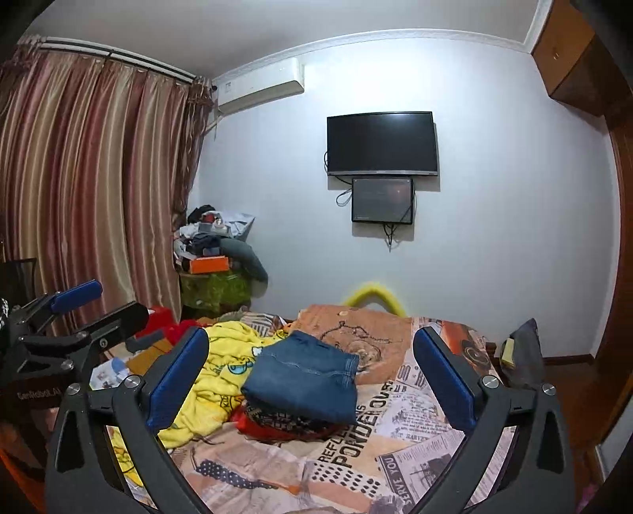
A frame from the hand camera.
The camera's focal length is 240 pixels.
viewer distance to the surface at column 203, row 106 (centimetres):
187
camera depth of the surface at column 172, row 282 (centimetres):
171
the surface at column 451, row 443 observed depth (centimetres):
32
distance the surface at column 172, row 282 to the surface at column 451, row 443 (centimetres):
196
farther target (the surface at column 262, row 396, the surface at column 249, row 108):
surface at column 249, row 108
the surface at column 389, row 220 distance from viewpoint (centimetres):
142
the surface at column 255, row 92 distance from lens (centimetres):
163
